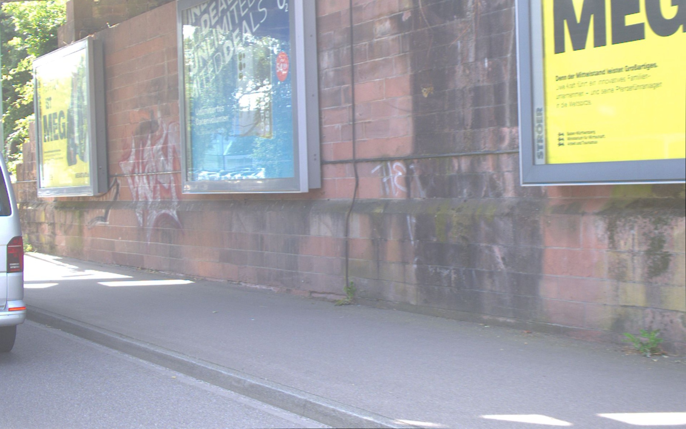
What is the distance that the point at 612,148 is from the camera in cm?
971

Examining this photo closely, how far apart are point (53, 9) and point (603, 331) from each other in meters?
18.0

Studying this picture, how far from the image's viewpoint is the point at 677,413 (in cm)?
746

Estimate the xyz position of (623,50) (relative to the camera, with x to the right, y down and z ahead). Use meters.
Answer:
(2.21, -1.23, 9.57)

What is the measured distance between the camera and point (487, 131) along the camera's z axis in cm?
1157

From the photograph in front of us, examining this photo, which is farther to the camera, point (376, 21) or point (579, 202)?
point (376, 21)

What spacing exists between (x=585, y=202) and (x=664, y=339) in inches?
58.0

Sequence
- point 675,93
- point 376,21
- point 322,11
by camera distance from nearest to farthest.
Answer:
point 675,93 < point 376,21 < point 322,11

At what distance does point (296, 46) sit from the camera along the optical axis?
48.7 feet

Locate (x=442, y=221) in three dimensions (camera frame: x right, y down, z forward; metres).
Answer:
(1.02, 0.11, 12.20)

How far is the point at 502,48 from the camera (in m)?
10.8

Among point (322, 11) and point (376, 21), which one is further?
point (322, 11)

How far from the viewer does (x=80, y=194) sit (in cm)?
2199

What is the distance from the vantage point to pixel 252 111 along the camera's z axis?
51.4ft

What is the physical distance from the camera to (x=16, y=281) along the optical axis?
10315 millimetres

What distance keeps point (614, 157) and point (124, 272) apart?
1211cm

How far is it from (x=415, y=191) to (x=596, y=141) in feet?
10.5

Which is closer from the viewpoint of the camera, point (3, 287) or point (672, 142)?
point (672, 142)

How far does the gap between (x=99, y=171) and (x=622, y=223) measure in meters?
14.0

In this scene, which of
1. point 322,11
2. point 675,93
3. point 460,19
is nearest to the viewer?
point 675,93

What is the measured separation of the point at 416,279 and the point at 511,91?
105 inches

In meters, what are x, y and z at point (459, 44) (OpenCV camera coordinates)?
(1.17, -1.62, 12.04)

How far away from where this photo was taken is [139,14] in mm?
22687
